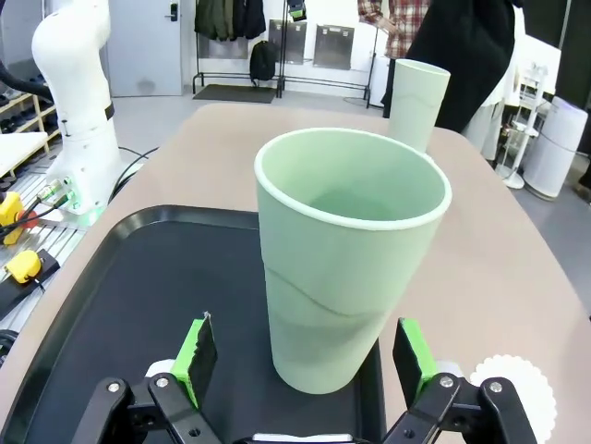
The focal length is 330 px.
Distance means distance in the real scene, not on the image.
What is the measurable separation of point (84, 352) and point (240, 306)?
0.454 ft

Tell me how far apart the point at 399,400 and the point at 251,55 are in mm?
3945

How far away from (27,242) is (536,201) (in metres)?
3.068

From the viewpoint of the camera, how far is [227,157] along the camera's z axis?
1.592ft

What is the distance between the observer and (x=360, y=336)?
166 mm

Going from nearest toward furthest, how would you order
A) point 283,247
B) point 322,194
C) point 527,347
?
1. point 283,247
2. point 322,194
3. point 527,347

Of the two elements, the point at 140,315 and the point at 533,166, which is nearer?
the point at 140,315

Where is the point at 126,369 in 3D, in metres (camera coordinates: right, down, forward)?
(-0.128, 0.101, 0.215)

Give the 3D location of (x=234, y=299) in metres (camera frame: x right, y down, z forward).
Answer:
(-0.054, 0.056, 0.280)

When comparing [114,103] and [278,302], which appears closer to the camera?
[278,302]

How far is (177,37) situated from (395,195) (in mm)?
3806

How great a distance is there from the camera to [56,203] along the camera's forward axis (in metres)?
0.517

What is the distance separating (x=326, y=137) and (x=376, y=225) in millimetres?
80

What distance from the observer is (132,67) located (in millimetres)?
3250

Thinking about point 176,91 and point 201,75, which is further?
point 201,75

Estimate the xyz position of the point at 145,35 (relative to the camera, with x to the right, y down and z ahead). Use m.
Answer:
(-1.700, -2.215, 3.008)

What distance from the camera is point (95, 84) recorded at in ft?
1.527

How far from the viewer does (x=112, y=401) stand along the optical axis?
7.8cm

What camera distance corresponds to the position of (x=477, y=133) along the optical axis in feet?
4.473

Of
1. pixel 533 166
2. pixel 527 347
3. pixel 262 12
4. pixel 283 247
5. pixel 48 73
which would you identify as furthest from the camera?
pixel 262 12

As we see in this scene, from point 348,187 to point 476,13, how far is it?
4.818ft

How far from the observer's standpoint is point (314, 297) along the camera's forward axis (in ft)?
0.461

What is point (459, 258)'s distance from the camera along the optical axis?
34.6 cm
